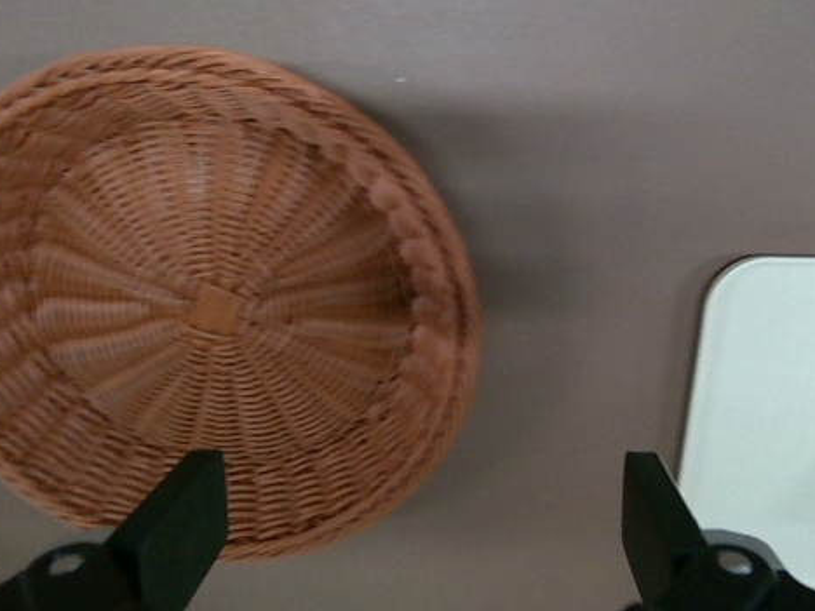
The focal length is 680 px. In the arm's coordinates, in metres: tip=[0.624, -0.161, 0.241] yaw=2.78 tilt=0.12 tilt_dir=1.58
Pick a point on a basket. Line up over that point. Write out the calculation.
Basket: at (183, 253)
Where the gripper would land: (437, 247)
Error right in the image ≈ -0.142 m
Error up in the image ≈ -0.012 m
Image right, in the arm's axes = (cos(yaw), sin(yaw)) = (cos(2.78), sin(2.78)) = (-0.935, 0.354)
Image up, in the arm's axes = (-sin(yaw), cos(yaw)) = (-0.354, -0.935)
Move = error right * image right + error up * image up = -0.142 * (-0.935, 0.354) + (-0.012) * (-0.354, -0.935) = (0.137, -0.039) m
Target = tip + move = (0.624, -0.161) + (0.137, -0.039) = (0.761, -0.200) m
Length of the move = sqrt(0.137^2 + (-0.039)^2) = 0.142 m
Lined up already (within 0.02 m)? 0.142 >= 0.02, so no
